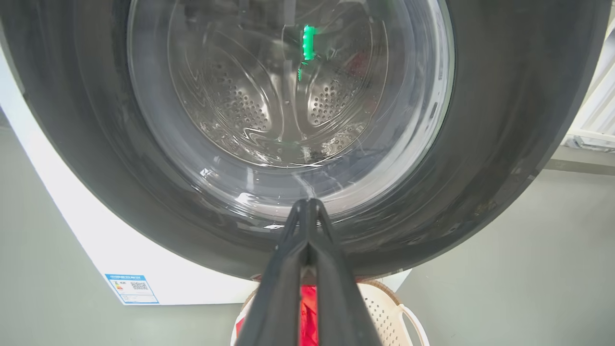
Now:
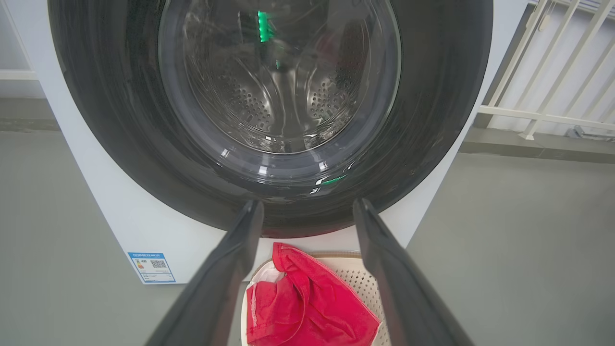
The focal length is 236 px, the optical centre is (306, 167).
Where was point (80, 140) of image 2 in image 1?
[43, 154]
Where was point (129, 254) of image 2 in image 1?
[107, 276]
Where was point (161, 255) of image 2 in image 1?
[142, 278]
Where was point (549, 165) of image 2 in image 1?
[550, 176]
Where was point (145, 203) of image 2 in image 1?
[121, 225]
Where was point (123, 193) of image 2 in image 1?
[96, 213]
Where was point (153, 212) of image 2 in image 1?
[131, 234]
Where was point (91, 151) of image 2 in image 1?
[56, 167]
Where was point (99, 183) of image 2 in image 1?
[67, 202]
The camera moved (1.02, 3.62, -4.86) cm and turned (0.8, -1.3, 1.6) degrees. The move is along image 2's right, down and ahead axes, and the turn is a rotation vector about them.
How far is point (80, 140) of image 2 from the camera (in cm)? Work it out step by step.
Same point in image 1: (43, 154)
Lens distortion: too large to triangulate
Depth ≈ 32.2 cm
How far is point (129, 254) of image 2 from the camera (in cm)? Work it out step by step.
Same point in image 1: (107, 276)
Lens distortion: too large to triangulate
Depth ≈ 46.6 cm
